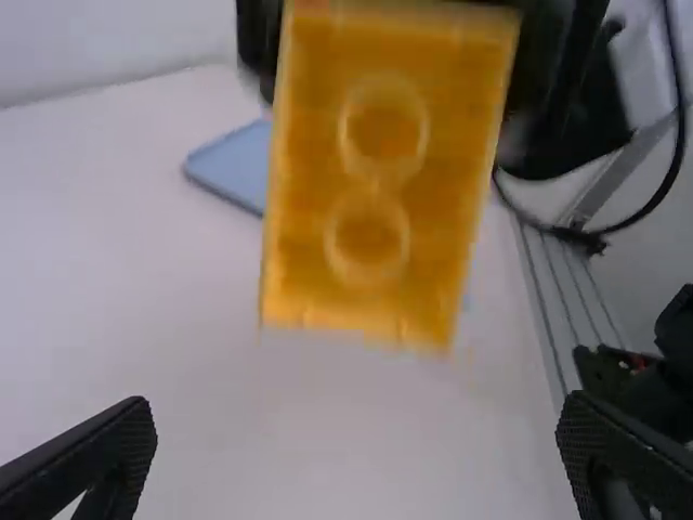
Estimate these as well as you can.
- How far into the scene is the spot at pixel column 253, row 268, counting from the camera?
- 16.7 in
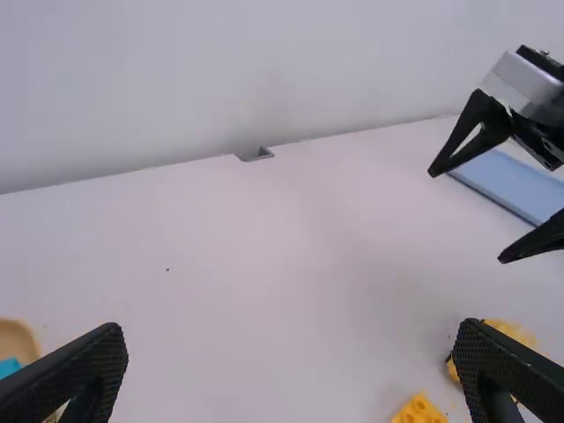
- How far into the scene is the spot at pixel column 129, row 100, counting from the camera?
- 17.0 in
